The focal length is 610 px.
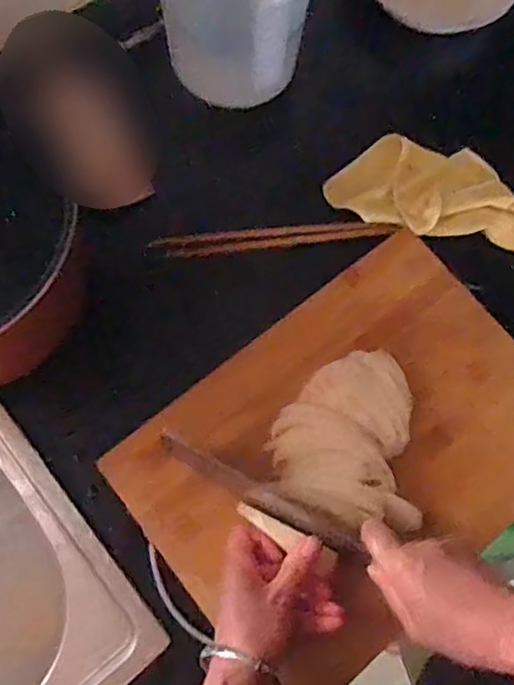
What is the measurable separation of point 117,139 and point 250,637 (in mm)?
456

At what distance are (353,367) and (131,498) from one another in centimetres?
21.1

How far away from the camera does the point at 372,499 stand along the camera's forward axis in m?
0.485

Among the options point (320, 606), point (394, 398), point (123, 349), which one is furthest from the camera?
point (123, 349)

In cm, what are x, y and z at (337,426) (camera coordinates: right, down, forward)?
(6.6, 6.8, 49.9)

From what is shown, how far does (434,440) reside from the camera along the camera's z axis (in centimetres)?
52.9

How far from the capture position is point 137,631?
0.494 meters

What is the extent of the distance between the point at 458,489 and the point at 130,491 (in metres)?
0.274

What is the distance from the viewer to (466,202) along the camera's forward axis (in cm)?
58.9

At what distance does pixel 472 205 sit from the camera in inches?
23.14

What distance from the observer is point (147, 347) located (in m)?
0.575

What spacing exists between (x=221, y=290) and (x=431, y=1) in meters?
0.438

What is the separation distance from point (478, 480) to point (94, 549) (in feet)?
1.072

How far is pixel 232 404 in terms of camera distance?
0.526 meters

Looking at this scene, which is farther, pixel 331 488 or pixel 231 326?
pixel 231 326

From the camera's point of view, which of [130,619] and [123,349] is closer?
[130,619]

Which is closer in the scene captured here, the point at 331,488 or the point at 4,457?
the point at 331,488

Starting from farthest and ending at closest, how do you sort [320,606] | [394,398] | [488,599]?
1. [394,398]
2. [320,606]
3. [488,599]

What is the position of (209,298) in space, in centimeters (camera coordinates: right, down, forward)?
(-4.6, -4.2, 58.6)

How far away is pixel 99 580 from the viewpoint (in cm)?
50.7

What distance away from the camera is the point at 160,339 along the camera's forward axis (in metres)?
0.577

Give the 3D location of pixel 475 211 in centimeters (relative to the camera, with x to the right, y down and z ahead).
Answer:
(21.4, -12.8, 58.7)

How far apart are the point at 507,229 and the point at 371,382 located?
8.70 inches
